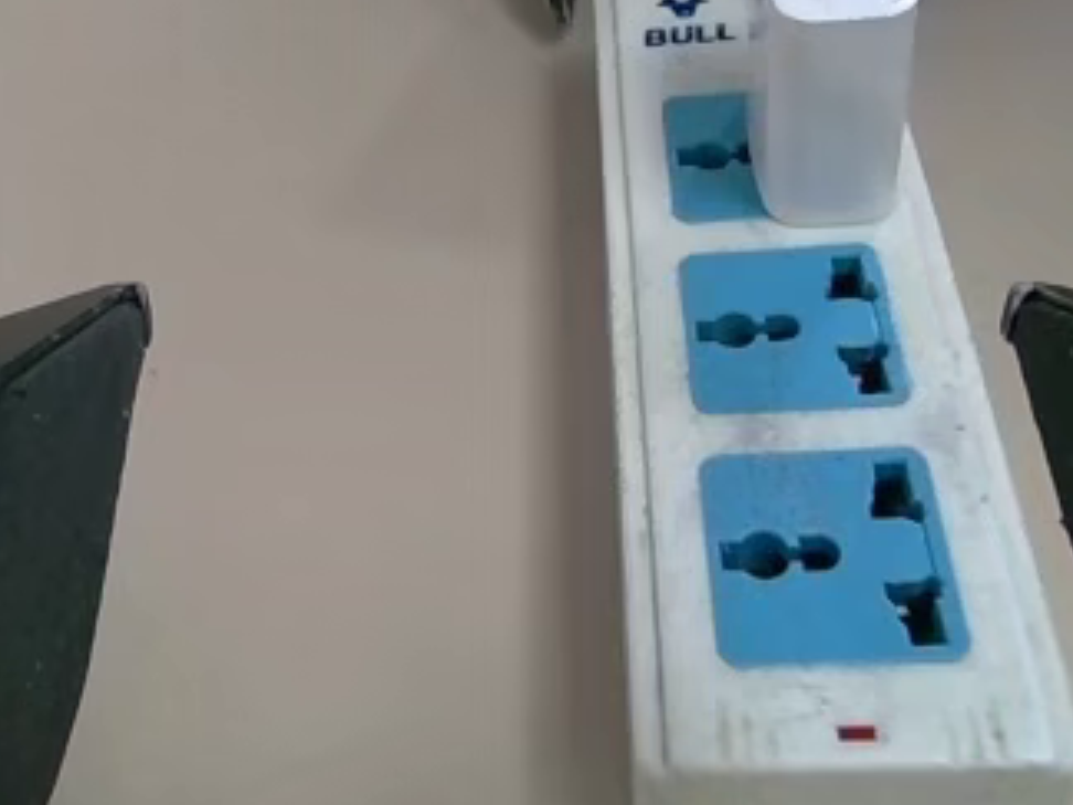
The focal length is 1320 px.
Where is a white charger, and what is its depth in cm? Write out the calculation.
Pixel: (836, 51)
Endpoints: (754, 50), (913, 52)
Size in pixels = √((913 - 754)² + (52 - 50)²) = 159 px
True size ≈ 2.4 cm
Depth = focal length × true size / size in pixels = 1320 × 2.4 / 159 = 19.9 cm
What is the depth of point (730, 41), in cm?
25.1
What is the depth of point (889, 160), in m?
0.210
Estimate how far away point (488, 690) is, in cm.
19.4
